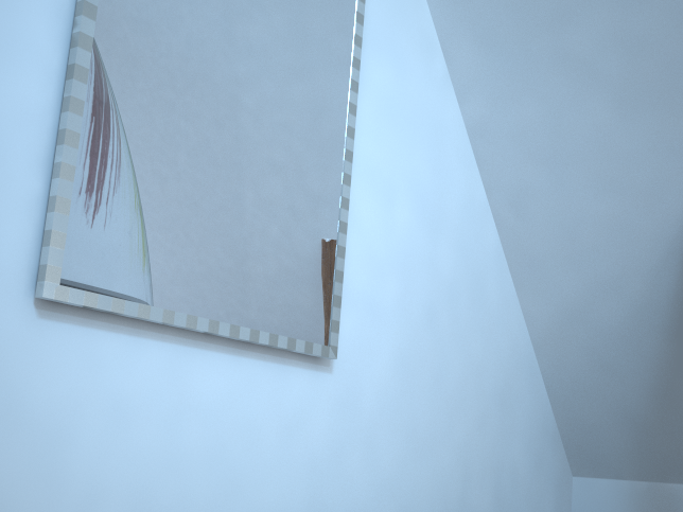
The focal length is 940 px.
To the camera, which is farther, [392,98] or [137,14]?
[392,98]

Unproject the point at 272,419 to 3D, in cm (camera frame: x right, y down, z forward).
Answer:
(-18, 43, 248)

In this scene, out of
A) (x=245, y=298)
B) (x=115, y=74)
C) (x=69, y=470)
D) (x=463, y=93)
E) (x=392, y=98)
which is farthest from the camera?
(x=463, y=93)

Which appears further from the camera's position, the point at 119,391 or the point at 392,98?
the point at 392,98

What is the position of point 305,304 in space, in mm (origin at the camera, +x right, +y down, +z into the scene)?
(-96, 133, 2569)

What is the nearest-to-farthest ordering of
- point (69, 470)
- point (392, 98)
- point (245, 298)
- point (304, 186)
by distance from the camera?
point (69, 470), point (245, 298), point (304, 186), point (392, 98)

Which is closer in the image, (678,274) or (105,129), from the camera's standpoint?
(105,129)

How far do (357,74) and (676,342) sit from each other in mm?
1546

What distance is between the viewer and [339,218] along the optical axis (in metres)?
2.71

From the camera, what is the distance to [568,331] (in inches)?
141

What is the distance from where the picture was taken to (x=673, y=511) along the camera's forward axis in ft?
12.0

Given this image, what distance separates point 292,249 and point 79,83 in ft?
2.46

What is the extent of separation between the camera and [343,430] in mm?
2713

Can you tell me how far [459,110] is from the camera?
3377 millimetres

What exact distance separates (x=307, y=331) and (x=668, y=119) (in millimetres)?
1382

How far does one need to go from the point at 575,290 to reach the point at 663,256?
38 centimetres

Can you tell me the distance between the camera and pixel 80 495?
1992mm

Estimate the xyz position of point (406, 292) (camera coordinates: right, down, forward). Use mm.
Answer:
(211, 116, 3025)

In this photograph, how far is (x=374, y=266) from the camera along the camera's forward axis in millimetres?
2894

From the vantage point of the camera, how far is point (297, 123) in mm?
2595

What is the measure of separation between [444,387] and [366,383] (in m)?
0.45

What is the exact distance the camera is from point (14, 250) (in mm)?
1915

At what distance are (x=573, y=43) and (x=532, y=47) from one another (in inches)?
5.5
